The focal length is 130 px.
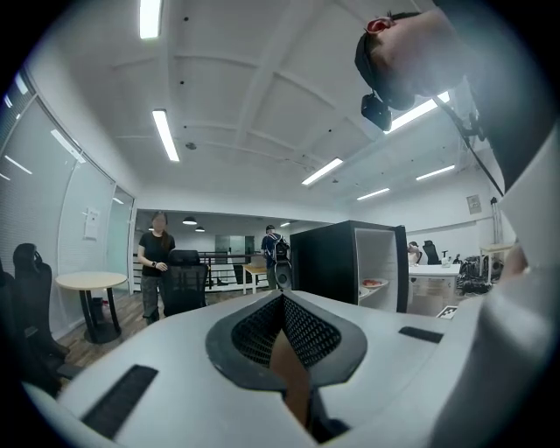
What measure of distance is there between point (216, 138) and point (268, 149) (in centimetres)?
133.3

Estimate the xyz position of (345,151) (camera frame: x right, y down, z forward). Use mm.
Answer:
(1773, -2011, 3089)

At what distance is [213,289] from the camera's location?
3.159 meters

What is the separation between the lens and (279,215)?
13.536 feet

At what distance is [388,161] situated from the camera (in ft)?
9.962

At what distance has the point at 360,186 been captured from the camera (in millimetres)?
4545

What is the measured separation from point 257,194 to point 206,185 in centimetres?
147.0

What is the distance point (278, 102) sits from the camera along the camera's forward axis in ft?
6.453

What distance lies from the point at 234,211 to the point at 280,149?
209.2cm

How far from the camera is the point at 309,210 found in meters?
4.626

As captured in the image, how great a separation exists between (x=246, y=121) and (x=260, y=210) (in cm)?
234.9

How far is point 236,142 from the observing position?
2.873m

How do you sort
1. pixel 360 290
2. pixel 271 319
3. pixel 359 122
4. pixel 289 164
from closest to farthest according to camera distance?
pixel 271 319
pixel 360 290
pixel 359 122
pixel 289 164

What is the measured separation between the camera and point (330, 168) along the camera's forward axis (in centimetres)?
265.3

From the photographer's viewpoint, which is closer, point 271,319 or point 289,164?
point 271,319

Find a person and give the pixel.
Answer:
(155, 262)

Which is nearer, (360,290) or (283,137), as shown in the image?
(360,290)

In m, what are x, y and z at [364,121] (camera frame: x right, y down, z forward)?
(1.796, -2.225, 2.076)
